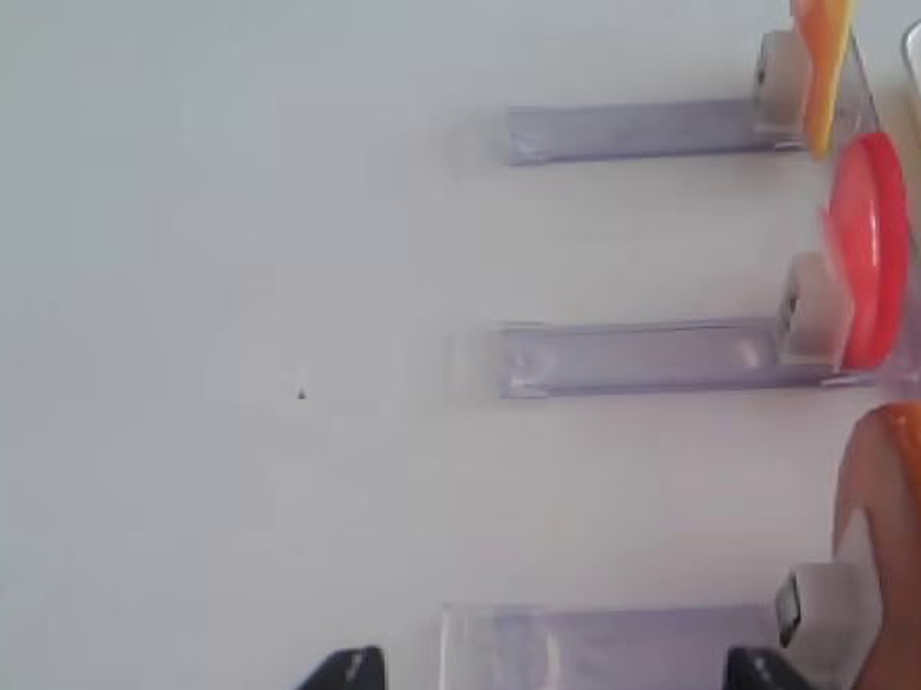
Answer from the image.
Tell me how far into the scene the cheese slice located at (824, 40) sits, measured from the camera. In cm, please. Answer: 41 cm
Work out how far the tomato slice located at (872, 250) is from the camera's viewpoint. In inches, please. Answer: 13 in
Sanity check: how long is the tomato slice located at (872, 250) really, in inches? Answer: 3 in
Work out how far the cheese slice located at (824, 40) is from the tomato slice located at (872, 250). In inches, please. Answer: 5 in
